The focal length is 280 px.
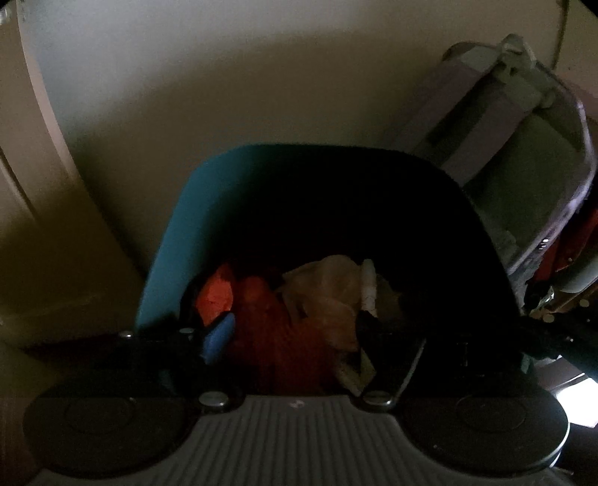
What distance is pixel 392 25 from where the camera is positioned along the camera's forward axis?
0.32 metres

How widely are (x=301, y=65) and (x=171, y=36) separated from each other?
0.21 meters

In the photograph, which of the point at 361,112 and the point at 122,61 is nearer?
the point at 122,61

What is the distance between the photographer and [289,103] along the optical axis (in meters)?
0.43

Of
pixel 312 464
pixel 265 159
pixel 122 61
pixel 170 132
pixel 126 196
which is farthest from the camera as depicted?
pixel 126 196

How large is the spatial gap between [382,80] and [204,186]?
375mm

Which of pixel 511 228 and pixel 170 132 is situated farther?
pixel 170 132

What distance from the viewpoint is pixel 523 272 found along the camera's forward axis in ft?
0.98

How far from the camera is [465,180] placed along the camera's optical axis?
282 mm

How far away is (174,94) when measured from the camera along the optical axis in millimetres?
380

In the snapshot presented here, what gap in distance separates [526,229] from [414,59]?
0.33m

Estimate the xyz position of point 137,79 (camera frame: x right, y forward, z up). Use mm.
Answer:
(-255, 341, 271)

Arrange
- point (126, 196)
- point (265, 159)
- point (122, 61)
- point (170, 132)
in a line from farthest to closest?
point (126, 196) > point (170, 132) > point (122, 61) > point (265, 159)

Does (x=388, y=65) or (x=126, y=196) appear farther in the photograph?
(x=126, y=196)

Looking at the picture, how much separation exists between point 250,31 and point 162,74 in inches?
6.06

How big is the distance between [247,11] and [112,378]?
1.446 feet

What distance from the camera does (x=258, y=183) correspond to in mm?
260

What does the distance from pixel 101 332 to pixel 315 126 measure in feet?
2.92

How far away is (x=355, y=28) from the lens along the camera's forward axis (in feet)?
1.07

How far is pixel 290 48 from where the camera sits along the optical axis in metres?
0.35

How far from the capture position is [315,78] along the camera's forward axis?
15.52 inches

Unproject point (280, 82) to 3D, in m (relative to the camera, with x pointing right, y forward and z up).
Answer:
(-0.025, 0.395, 0.263)

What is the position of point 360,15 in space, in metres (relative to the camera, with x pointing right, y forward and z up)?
(0.097, 0.307, 0.348)
